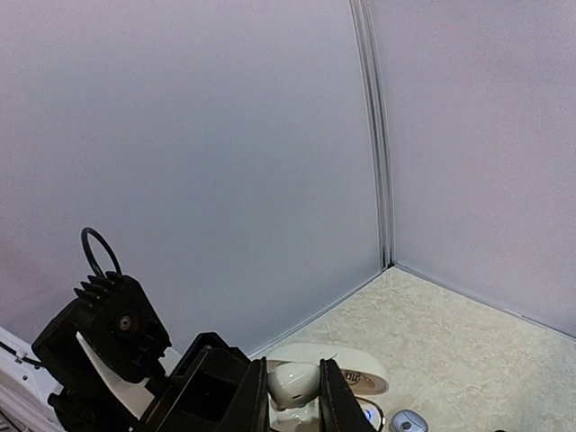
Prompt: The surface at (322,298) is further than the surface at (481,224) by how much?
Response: 18.3 centimeters.

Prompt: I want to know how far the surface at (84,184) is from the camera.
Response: 40.0 centimeters.

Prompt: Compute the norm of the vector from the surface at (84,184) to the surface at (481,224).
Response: 74.6 centimeters.

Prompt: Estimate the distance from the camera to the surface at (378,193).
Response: 77.2 centimeters.

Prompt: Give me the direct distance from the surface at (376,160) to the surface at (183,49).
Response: 51.6 centimeters.

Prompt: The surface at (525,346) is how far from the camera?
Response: 44.0 centimeters.

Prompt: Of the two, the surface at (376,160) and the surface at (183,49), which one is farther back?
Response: The surface at (376,160).

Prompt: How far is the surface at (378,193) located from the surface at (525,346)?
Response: 51.1 centimeters.

